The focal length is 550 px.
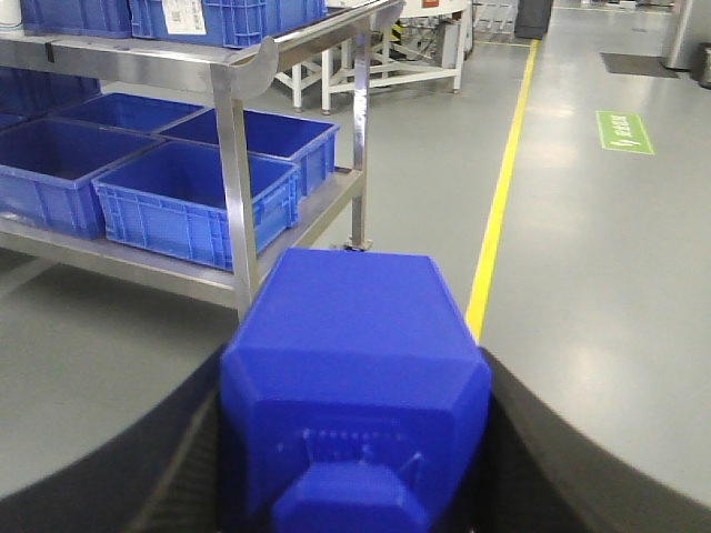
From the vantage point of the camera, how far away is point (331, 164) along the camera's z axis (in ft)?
5.734

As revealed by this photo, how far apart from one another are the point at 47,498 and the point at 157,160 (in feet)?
5.124

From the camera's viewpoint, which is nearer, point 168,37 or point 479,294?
point 168,37

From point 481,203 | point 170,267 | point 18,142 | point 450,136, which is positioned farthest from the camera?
point 450,136

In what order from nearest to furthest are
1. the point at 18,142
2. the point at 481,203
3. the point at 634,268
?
the point at 18,142 < the point at 634,268 < the point at 481,203

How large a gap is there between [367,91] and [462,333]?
1.634 meters

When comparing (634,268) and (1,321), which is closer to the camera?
(1,321)

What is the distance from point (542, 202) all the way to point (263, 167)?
1503 mm

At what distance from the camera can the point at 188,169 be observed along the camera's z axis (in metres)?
1.576

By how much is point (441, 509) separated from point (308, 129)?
167.0 centimetres

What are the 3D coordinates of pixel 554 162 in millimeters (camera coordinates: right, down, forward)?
(1037, -451, 2896)

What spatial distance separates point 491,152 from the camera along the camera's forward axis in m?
3.012

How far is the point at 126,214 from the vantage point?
1326mm

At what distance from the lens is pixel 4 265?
77.78 inches

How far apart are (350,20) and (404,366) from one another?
128.2 cm

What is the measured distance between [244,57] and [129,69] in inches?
8.62

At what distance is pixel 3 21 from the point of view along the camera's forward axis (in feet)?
3.918

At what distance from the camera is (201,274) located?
1266 millimetres

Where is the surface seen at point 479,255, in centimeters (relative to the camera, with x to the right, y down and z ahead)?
(47.1, 2.8, 211.1)

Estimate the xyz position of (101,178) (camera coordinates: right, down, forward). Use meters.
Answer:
(-0.624, -0.173, 1.356)

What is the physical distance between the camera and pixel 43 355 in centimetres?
159.0

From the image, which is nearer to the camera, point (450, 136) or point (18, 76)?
point (18, 76)

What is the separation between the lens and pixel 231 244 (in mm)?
1140
